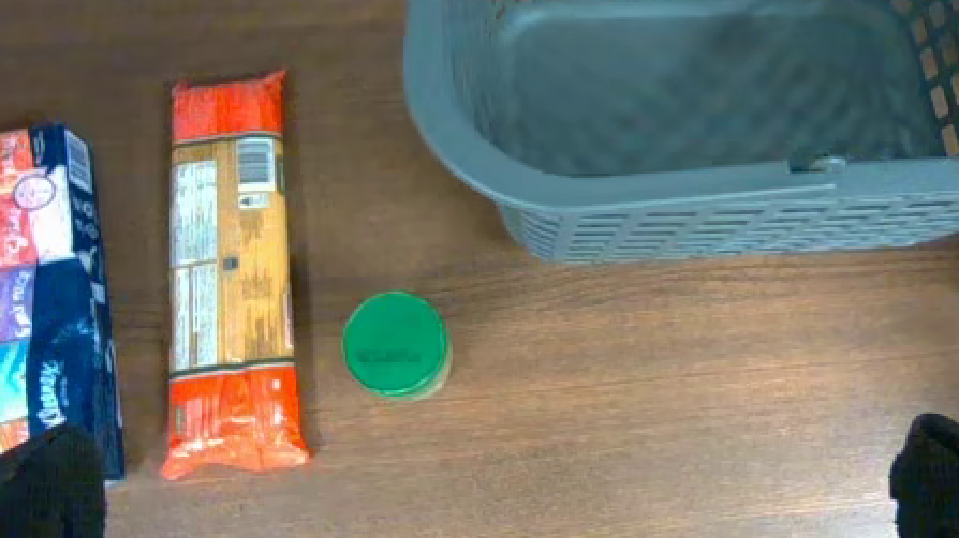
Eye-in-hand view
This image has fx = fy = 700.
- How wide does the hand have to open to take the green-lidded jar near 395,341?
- 6.7cm
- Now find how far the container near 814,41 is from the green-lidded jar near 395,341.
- 42.9cm
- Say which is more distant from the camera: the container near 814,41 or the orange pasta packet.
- the container
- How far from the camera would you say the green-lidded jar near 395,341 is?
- 44.6cm
